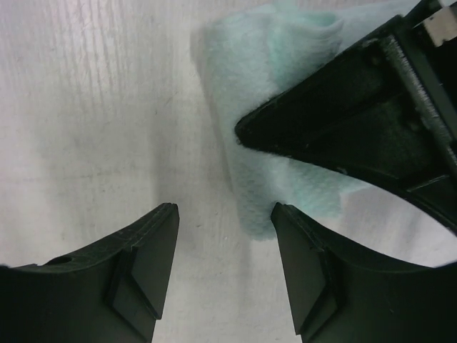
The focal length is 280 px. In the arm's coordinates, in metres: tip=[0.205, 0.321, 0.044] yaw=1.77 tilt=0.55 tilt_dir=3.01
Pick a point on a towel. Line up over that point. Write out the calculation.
Towel: at (255, 53)
Spot straight below the gripper: (210, 179)
Gap right in the picture ≈ 0.024 m
Gap up in the picture ≈ 0.077 m
Picture right, in the arm's axes = (cos(yaw), sin(yaw)) = (cos(1.77), sin(1.77)) = (-0.198, 0.980)
Picture up, in the arm's axes = (-sin(yaw), cos(yaw)) = (-0.980, -0.198)
Move = gap right × picture right + gap up × picture up = 0.024 × (-0.198, 0.980) + 0.077 × (-0.980, -0.198) = (-0.080, 0.008) m
Goal = tip + move = (0.205, 0.321) + (-0.080, 0.008) = (0.125, 0.329) m
Length of the move = √((-0.080)² + 0.008²) = 0.080 m
Lined up already (within 0.02 m)? 0.080 ≥ 0.02, so no
